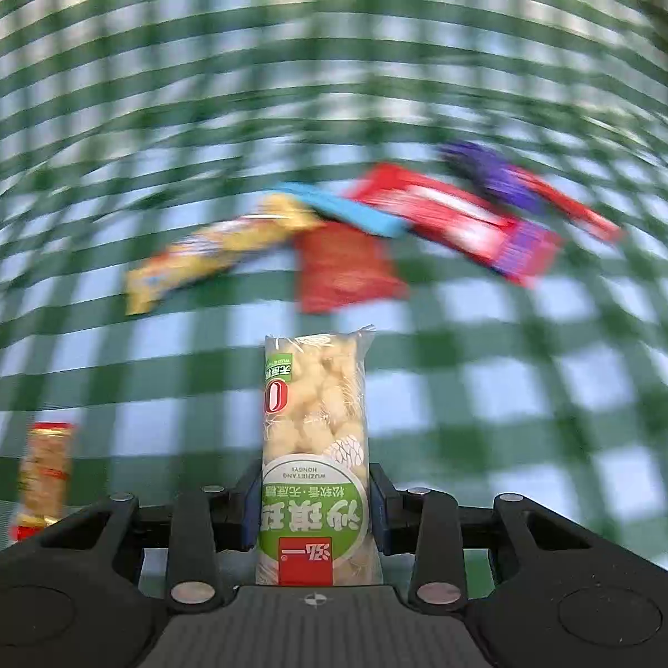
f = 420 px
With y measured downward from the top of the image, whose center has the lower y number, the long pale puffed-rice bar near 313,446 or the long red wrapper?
the long red wrapper

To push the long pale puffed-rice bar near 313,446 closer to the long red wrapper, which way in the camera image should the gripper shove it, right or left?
right

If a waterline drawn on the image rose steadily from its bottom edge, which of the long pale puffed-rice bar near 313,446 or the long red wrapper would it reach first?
the long pale puffed-rice bar

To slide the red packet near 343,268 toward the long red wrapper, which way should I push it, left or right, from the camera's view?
right

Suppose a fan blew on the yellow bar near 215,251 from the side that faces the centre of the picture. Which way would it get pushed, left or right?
left

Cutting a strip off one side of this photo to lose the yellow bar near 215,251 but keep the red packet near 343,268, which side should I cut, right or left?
left

